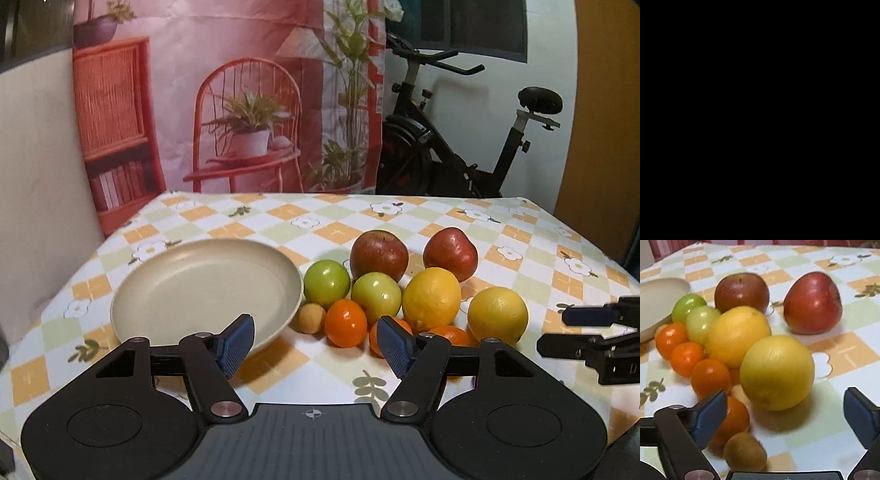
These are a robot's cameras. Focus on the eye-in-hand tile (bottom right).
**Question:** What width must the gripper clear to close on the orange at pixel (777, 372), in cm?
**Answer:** Probably around 5.5 centimetres.

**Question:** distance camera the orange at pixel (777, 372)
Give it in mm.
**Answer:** Roughly 195 millimetres.

